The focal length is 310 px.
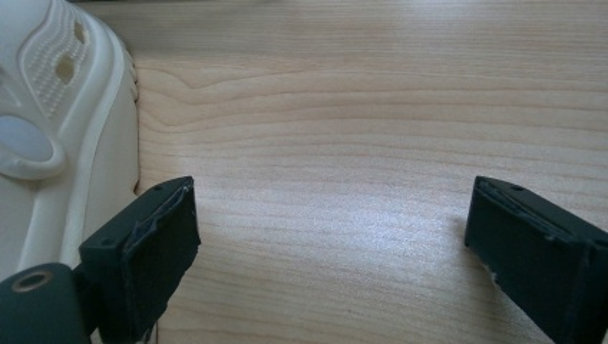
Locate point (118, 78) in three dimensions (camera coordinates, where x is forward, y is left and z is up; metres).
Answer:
(0.161, 0.096, 0.049)

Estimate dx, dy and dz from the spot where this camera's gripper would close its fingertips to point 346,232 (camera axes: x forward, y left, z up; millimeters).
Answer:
(3, -7, -14)

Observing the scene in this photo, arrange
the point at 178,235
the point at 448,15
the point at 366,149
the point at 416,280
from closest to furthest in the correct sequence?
the point at 178,235 < the point at 416,280 < the point at 366,149 < the point at 448,15

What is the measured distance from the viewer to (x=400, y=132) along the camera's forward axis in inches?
5.09

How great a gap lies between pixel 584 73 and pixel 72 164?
20.0cm

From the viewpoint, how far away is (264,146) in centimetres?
14.0

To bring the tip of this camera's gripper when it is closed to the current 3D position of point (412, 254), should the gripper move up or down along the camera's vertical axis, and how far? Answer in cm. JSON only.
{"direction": "down", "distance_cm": 2.0}

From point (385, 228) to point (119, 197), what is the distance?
0.105 metres

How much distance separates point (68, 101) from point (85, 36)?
5.6 centimetres

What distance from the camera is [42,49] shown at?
12.7cm

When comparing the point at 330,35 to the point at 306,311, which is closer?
the point at 306,311

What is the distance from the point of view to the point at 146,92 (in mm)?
174

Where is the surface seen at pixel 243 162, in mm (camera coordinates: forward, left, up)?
(138, 26, 5)

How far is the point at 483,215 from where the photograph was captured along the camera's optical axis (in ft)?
0.270

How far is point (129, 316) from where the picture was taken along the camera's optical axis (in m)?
0.061

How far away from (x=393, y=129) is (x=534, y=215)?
0.069 m

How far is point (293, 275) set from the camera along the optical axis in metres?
0.112

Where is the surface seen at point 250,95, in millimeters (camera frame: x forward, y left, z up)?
(156, 26, 39)

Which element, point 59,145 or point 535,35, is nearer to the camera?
point 59,145

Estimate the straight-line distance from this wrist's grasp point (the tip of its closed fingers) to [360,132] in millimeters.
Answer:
36

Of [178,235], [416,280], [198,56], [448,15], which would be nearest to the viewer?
[178,235]

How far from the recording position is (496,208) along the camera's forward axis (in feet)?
0.253

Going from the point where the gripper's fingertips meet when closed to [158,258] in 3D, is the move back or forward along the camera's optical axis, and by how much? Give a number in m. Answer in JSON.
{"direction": "back", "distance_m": 0.042}

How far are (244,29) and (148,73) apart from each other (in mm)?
62

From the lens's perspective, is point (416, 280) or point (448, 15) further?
point (448, 15)

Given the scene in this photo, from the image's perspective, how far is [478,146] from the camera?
120 millimetres

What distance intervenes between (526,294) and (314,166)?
3.19 inches
